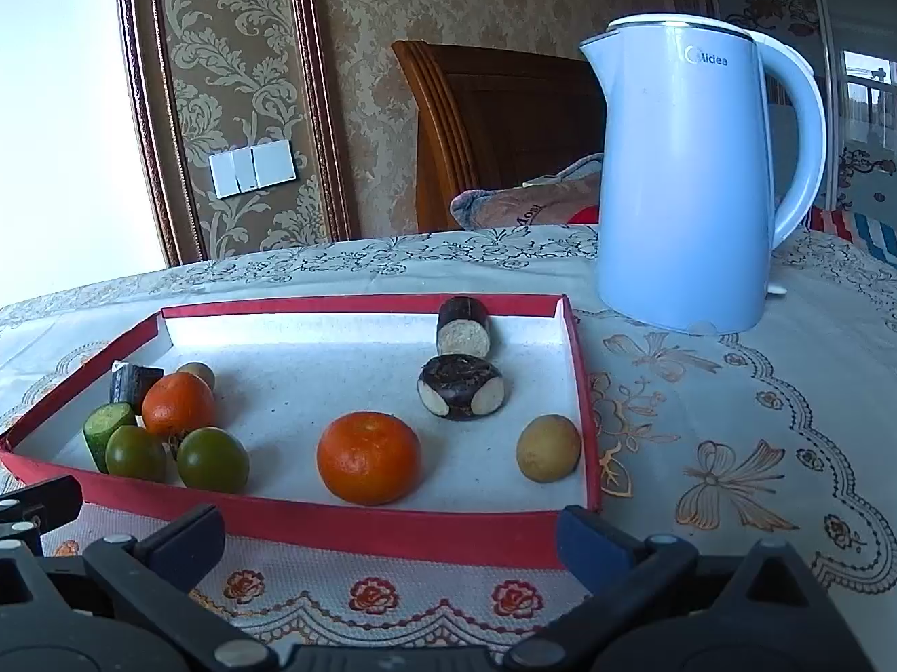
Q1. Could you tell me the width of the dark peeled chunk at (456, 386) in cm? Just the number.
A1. 4.5

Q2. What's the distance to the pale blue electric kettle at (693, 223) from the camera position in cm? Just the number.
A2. 29.2

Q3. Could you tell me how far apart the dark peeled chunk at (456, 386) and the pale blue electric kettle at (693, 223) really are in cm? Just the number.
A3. 21.5

